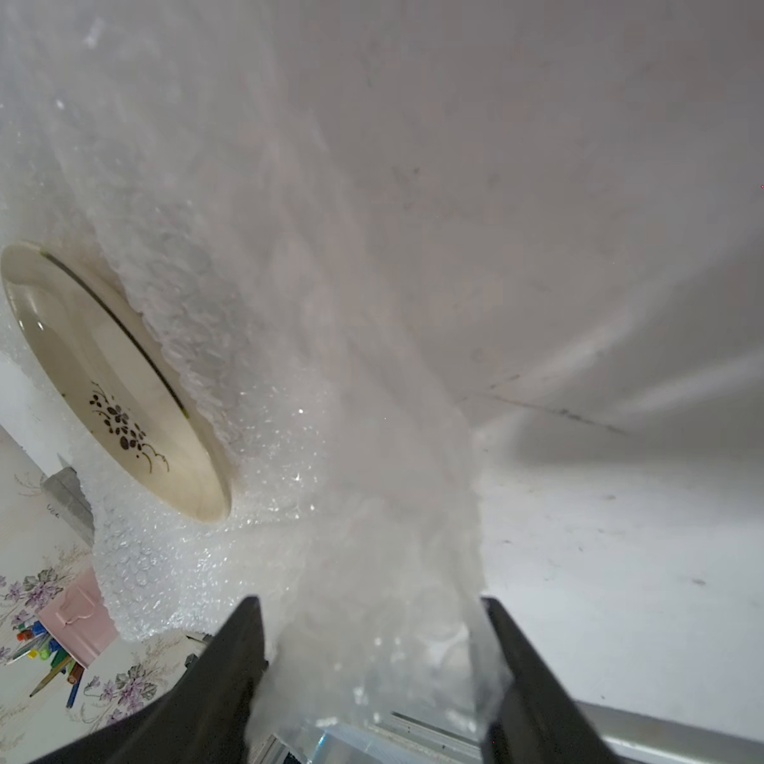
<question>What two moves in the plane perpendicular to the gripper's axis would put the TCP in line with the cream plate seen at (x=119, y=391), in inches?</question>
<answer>Shift 5.4 in left and 0.9 in down.</answer>
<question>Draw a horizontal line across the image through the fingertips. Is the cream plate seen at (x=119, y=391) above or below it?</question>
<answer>In the image, the cream plate seen at (x=119, y=391) is above the fingertips.</answer>
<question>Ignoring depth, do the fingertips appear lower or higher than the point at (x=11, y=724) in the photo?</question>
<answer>The fingertips are higher in the photo.</answer>
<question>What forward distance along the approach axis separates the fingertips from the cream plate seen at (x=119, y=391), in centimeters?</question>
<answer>Around 14.7 cm to go.</answer>
